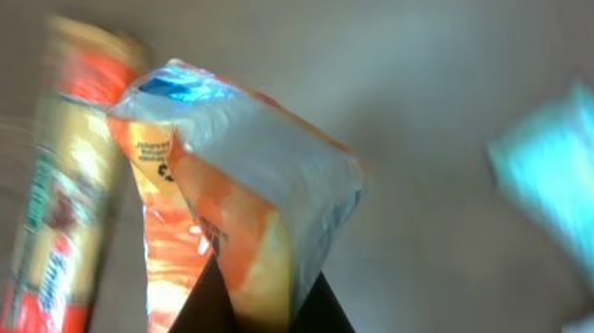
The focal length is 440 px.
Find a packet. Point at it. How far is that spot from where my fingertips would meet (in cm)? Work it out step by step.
Where the fingertips would meet: pixel (269, 272), depth: about 9.5 cm
Packet: pixel (93, 59), depth: about 40.3 cm
Forward = object depth - fingertip depth = 40.3 - 9.5 = 30.8 cm
Right of the fingertips: about -16.1 cm
Down from the fingertips: about -8.1 cm
Distance = sqrt(forward^2 + right^2 + down^2) = sqrt(30.8^2 + (-16.1)^2 + (-8.1)^2) = 35.7 cm
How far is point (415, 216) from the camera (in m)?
0.37
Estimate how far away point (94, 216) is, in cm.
40.5
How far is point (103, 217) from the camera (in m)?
0.42
